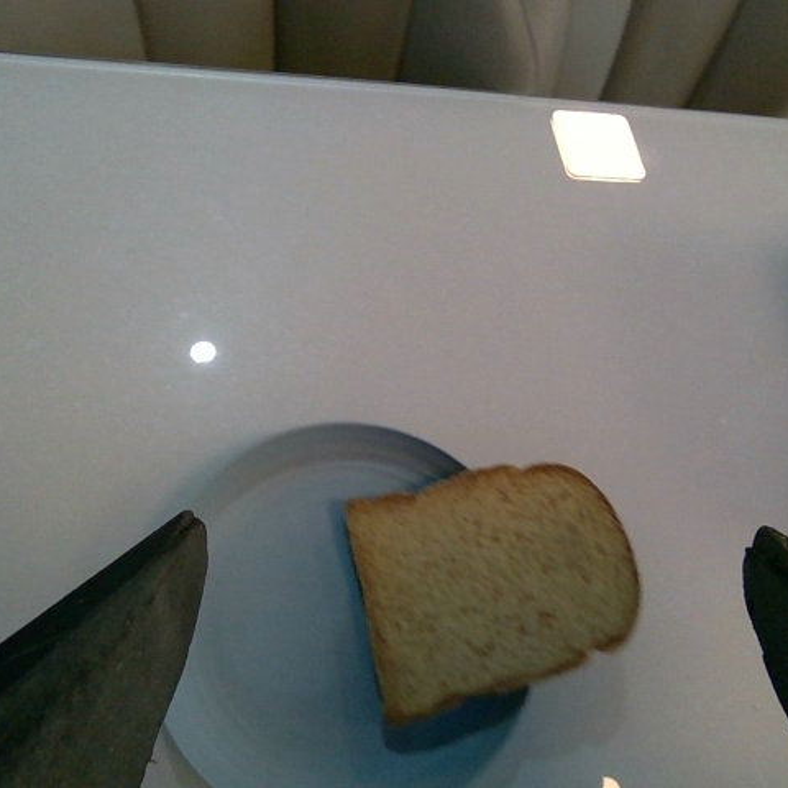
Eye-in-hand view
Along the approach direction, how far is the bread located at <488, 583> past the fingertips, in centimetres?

15.9 centimetres.

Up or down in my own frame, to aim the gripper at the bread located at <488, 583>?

Down.

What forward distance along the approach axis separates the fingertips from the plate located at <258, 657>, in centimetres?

14.0 centimetres.

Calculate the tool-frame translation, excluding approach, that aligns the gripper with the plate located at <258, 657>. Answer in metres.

Left by 0.085 metres and down by 0.201 metres.

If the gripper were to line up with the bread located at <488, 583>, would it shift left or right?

Right.

